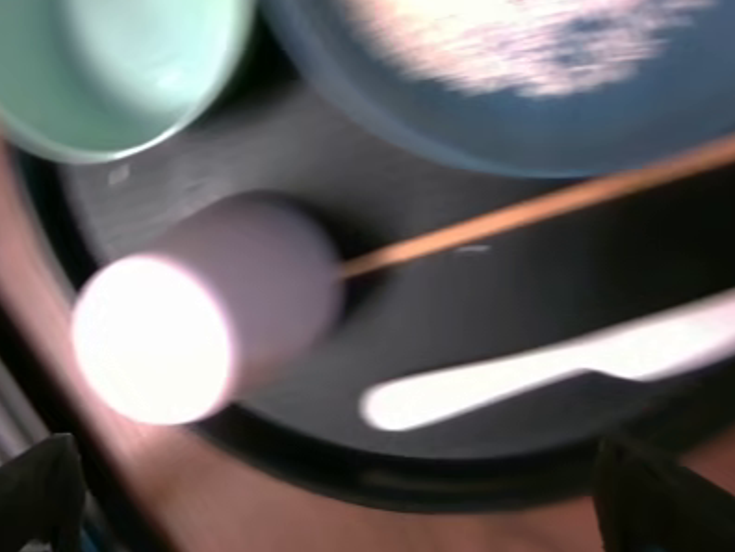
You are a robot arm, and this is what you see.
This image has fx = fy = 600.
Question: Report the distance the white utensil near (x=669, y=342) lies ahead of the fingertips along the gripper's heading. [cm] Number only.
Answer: 13

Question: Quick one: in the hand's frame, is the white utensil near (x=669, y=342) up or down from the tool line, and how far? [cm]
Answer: down: 6

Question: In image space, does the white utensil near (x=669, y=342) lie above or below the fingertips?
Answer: above

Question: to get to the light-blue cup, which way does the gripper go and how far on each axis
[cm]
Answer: left: 11 / up: 6 / forward: 20

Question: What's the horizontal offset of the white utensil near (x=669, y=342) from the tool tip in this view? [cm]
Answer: right: 13

